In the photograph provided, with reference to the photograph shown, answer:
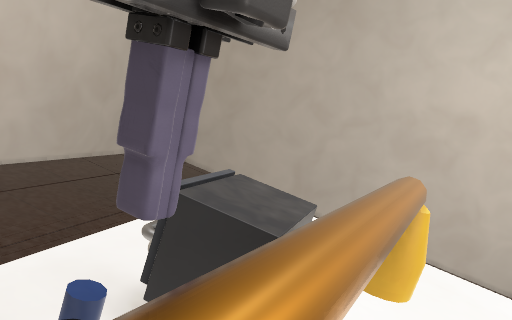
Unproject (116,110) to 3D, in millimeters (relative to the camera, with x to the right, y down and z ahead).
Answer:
(-1301, -462, 4056)

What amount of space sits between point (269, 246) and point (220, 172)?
1.617 ft

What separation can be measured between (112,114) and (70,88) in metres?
0.62

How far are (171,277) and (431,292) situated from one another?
79.0 centimetres

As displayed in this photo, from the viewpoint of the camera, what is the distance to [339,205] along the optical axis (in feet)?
14.30

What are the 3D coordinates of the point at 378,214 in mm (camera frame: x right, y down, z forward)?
(63, 28, 222)

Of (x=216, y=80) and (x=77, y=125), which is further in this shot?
(x=216, y=80)

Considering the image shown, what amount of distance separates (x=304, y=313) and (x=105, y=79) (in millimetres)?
3956

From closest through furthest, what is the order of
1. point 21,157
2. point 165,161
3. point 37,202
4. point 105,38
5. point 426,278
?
point 165,161 < point 426,278 < point 37,202 < point 21,157 < point 105,38

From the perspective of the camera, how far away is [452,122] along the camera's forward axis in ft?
13.00

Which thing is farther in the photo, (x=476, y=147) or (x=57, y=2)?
(x=476, y=147)

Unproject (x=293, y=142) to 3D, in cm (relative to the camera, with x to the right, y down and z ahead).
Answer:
(38.6, -18.0, 447.3)

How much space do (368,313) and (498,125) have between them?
11.876ft

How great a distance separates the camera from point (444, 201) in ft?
13.23

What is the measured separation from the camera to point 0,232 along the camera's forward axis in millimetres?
2213

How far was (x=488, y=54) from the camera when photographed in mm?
3829

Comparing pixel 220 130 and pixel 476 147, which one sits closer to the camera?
pixel 476 147

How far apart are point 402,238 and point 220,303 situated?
361 millimetres

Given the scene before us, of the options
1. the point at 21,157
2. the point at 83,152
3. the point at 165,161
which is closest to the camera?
the point at 165,161

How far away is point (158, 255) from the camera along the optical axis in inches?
19.78

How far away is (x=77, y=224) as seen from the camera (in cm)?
257.3

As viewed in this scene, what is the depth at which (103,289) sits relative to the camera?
9.53 inches

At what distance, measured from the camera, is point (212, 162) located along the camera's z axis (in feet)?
15.73
